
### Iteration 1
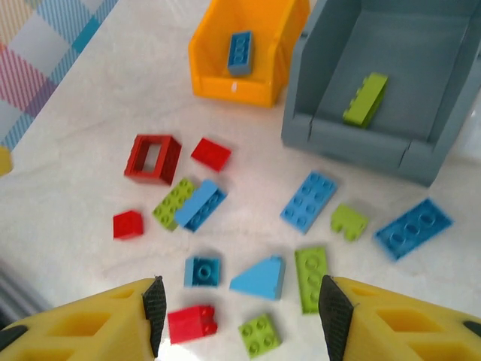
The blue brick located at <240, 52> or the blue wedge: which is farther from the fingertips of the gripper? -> blue brick
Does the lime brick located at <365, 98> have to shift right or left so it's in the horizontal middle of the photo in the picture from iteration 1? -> left

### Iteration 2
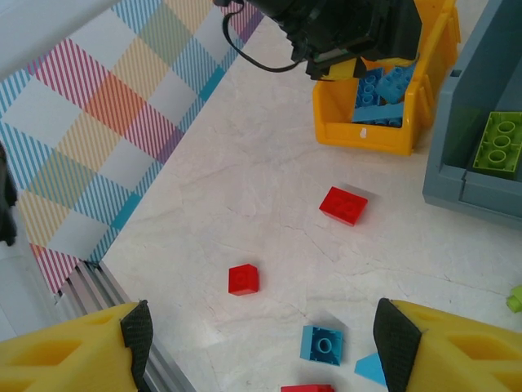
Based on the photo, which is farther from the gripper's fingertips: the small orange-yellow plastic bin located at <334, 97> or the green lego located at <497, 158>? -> small orange-yellow plastic bin
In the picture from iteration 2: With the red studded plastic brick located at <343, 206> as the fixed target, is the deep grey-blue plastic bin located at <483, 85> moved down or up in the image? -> down
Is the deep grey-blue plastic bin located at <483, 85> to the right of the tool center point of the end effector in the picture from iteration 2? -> Yes.
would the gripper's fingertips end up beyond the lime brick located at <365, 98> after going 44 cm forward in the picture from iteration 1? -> Yes.
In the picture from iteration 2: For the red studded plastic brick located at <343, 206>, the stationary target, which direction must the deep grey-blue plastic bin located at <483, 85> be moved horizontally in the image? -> left
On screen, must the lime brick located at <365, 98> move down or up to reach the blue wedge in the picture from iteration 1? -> down
